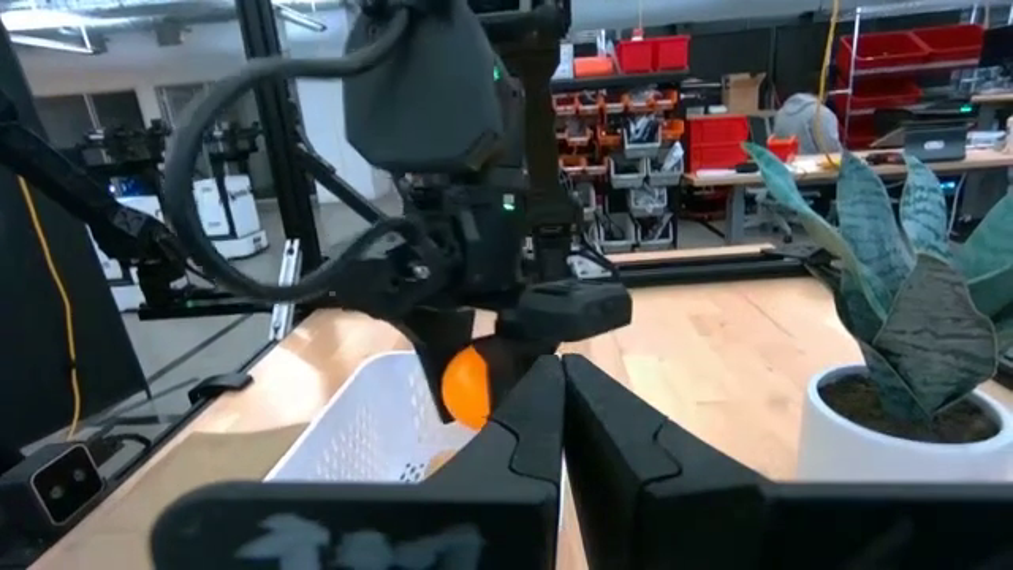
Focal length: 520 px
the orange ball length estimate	43 mm.
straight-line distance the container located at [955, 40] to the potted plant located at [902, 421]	4351 mm.
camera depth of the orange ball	288 mm.
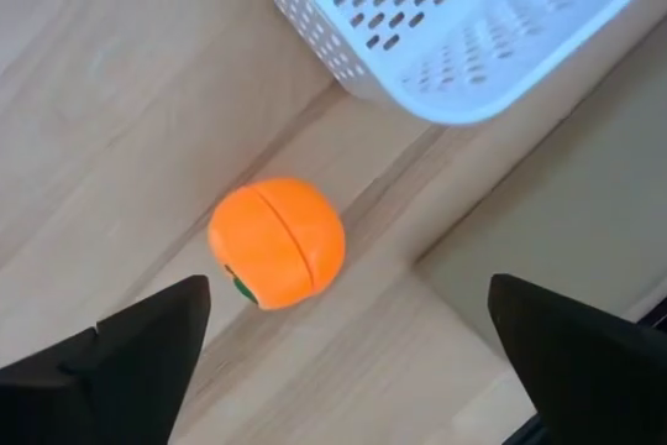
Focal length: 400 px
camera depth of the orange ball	146 mm.
